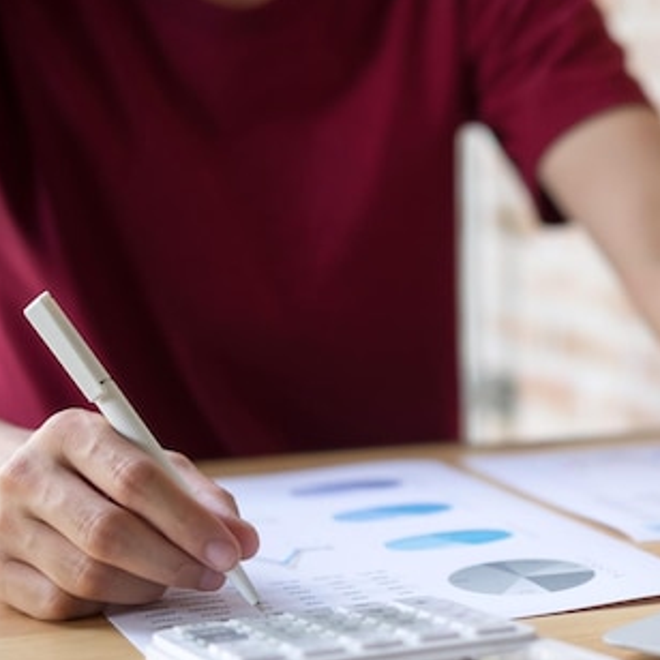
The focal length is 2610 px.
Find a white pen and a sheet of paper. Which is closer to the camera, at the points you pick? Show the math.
White pen: at (108, 395), depth: about 90.1 cm
Sheet of paper: at (414, 547), depth: about 100.7 cm
Depths: 90.1 < 100.7
Closer: white pen
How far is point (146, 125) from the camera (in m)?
1.293
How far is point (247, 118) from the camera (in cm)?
131.5
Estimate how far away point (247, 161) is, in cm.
131.7
